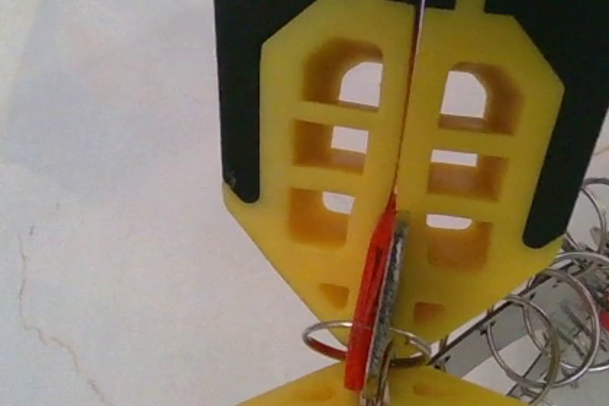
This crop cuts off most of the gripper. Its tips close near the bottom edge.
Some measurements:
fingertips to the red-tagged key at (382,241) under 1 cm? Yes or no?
No.
